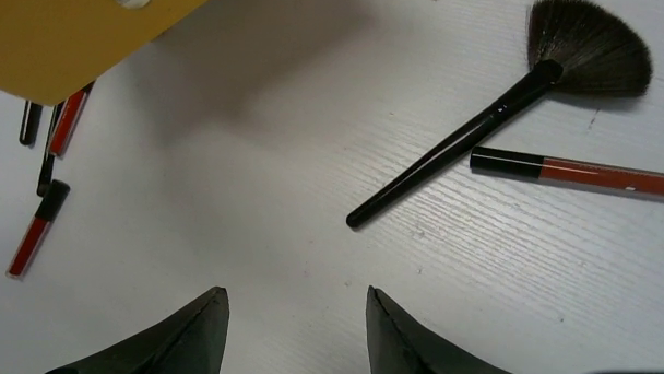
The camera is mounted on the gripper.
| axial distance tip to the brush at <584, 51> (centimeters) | 15.1 |
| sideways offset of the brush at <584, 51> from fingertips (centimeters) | right: 15.4 |
